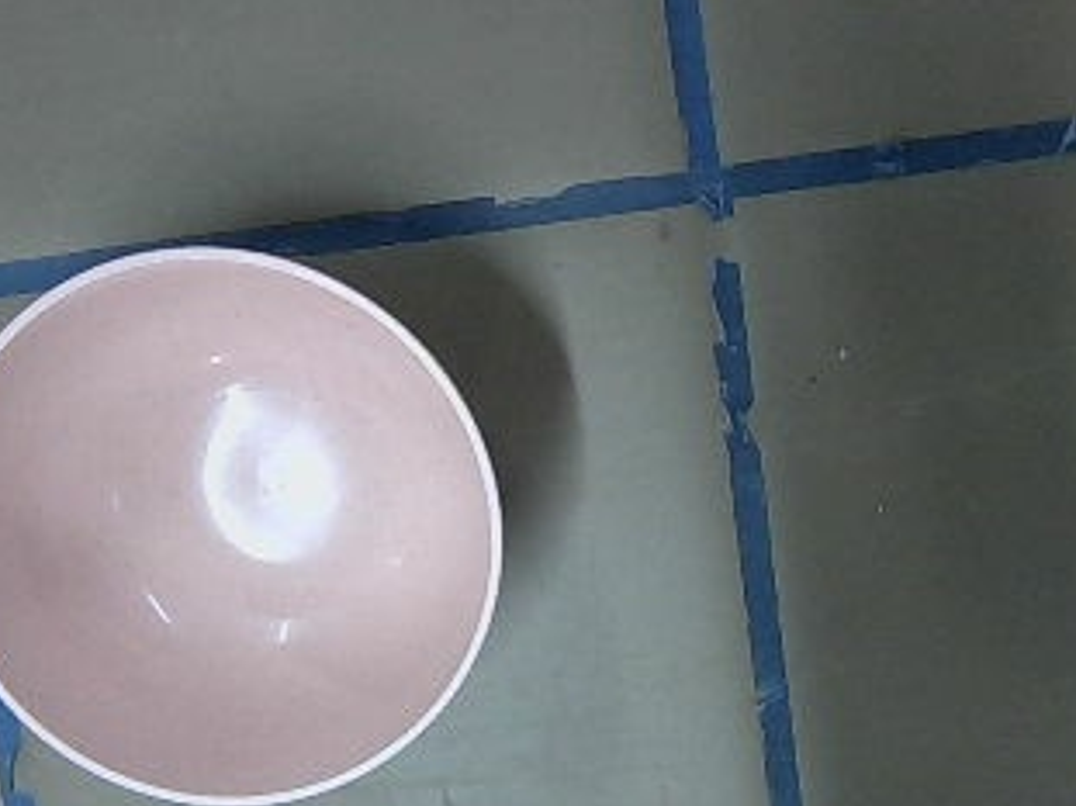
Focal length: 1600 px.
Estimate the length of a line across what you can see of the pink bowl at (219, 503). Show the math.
Physical span ~ 14.8 cm
Opposite edges: (216, 250), (216, 804)
Span in pixels = 804 - 250 = 554 px
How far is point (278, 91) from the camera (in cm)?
46.2
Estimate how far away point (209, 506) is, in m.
0.476
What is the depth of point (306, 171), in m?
0.466
